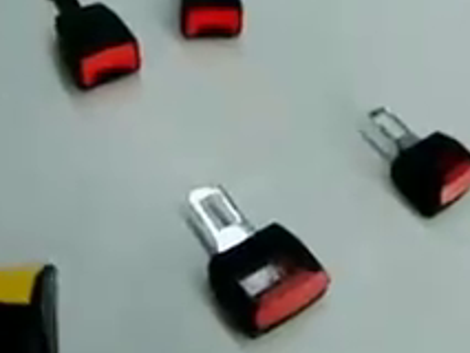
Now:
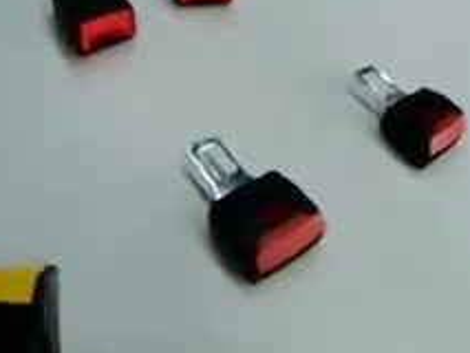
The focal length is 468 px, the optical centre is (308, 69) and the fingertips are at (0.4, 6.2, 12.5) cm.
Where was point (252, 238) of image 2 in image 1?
[252, 293]
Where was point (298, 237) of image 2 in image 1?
[300, 293]
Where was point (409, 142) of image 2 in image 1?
[420, 191]
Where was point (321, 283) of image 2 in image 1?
[324, 336]
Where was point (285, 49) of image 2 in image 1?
[295, 86]
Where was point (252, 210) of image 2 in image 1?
[253, 264]
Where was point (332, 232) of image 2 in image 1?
[335, 285]
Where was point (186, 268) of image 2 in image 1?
[184, 317]
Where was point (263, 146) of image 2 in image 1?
[268, 191]
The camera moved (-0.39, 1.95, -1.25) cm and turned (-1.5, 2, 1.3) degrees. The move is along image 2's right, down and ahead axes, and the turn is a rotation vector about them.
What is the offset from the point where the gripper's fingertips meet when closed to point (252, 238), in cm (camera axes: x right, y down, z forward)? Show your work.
Same point in image 1: (252, 293)
Lens distortion: too large to triangulate
Estimated depth ≈ 21.7 cm
Right of the camera ≈ -2.7 cm
Down from the camera ≈ 8.2 cm
From the fingertips = (right, down, depth) − fingertips = (-2.7, 8.2, 21.7) − (0.4, 6.2, 12.5) = (-3.1, 2.0, 9.2) cm
Between the fingers? no
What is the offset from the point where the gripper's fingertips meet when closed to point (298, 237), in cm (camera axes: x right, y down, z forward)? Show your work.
Same point in image 1: (300, 293)
Lens distortion: too large to triangulate
Estimated depth ≈ 22.8 cm
Right of the camera ≈ -0.5 cm
Down from the camera ≈ 8.5 cm
From the fingertips = (right, down, depth) − fingertips = (-0.5, 8.5, 22.8) − (0.4, 6.2, 12.5) = (-0.9, 2.3, 10.3) cm
Between the fingers? no
